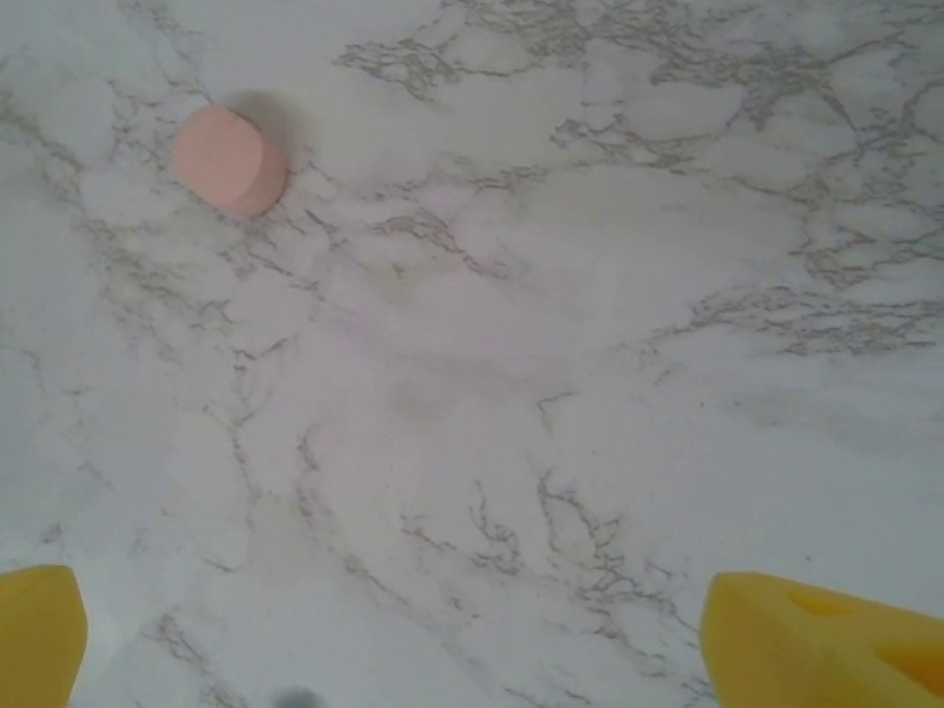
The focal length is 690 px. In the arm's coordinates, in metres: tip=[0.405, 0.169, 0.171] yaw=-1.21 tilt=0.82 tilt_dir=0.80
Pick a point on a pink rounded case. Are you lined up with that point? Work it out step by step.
Pink rounded case: pixel (229, 160)
Where the gripper would land, going straight down: (584, 557)
Error right in the picture ≈ -0.138 m
Error up in the picture ≈ 0.167 m
Picture right, in the arm's axes = (cos(yaw), sin(yaw)) = (cos(-1.21), sin(-1.21)) = (0.353, -0.936)
Picture up, in the arm's axes = (-sin(yaw), cos(yaw)) = (0.936, 0.353)
Move = error right × picture right + error up × picture up = -0.138 × (0.353, -0.936) + 0.167 × (0.936, 0.353) = (0.108, 0.188) m
New position = tip + move = (0.405, 0.169) + (0.108, 0.188) = (0.513, 0.357) m
Length of the move = √(0.108² + 0.188²) = 0.217 m
Lined up (within 0.02 m)? 0.217 ≥ 0.02, so no
